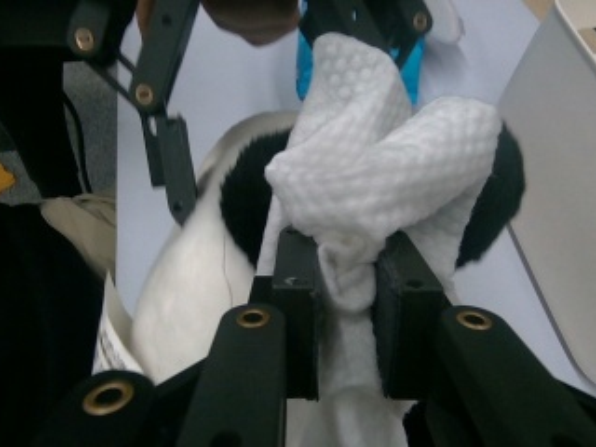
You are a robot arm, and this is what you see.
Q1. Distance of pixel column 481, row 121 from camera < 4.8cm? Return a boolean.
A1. False

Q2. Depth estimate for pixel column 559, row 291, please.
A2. ~28.4cm.

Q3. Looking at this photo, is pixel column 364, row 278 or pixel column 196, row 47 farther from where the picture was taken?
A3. Pixel column 196, row 47.

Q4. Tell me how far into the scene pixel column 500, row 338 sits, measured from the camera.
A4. ~6.4cm.

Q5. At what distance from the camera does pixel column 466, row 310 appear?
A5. ~7.3cm.

